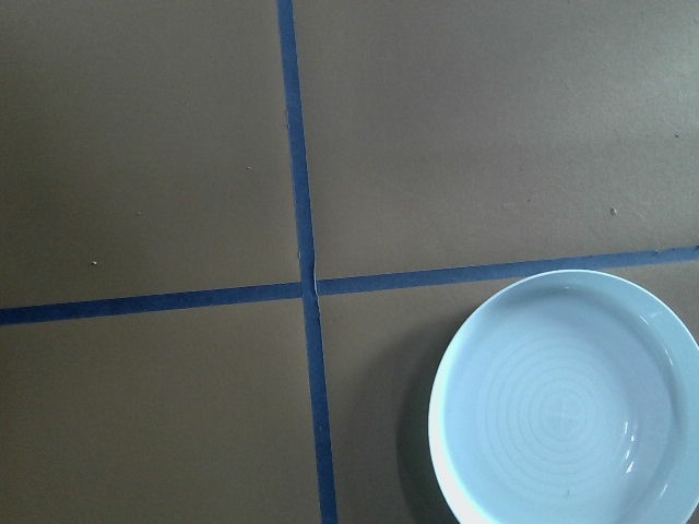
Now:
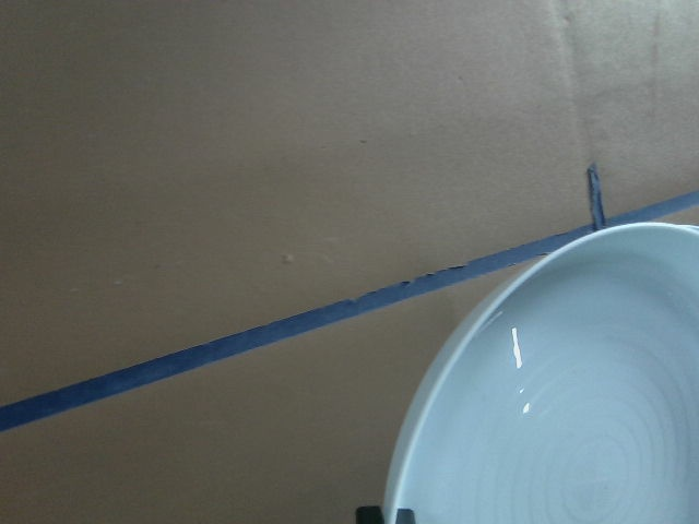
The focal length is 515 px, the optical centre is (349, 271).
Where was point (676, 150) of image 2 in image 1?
out of view
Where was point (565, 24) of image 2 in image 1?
out of view
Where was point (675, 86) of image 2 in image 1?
out of view
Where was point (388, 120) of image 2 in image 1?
out of view
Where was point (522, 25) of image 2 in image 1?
out of view
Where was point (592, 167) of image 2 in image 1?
out of view
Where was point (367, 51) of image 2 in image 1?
out of view
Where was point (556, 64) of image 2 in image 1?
out of view
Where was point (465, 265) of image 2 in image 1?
out of view
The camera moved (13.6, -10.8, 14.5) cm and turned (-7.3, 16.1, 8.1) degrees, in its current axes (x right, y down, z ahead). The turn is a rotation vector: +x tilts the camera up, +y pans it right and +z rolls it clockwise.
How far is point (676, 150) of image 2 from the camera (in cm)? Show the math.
Same point in image 1: out of view, so can't triangulate
Estimated depth ≈ 33.0 cm
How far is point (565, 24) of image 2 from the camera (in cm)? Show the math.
Same point in image 1: out of view, so can't triangulate
Estimated depth ≈ 29.6 cm
